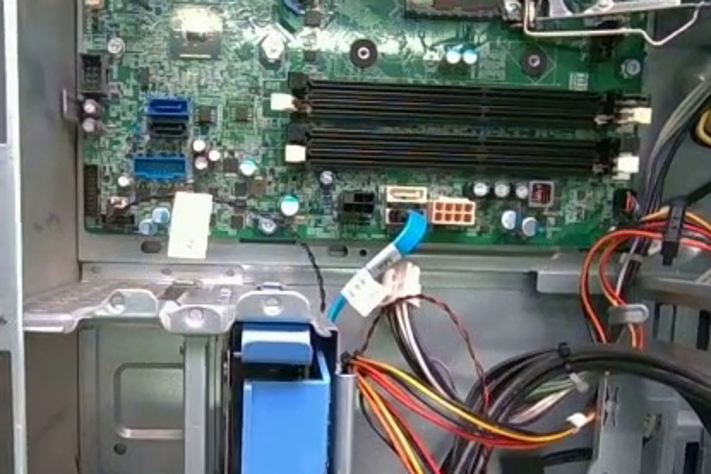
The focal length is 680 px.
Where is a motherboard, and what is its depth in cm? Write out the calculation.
Position in the image: (316, 60)
Edges: (81, 71), (643, 71)
Apparent size = 643 − 81 = 562 px
Physical size ≈ 24.4 cm
Distance = focal length × physical size / apparent size = 680 × 24.4 / 562 = 29.5 cm
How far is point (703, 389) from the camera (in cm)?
23.4
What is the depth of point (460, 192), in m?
0.30
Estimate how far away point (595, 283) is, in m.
0.30
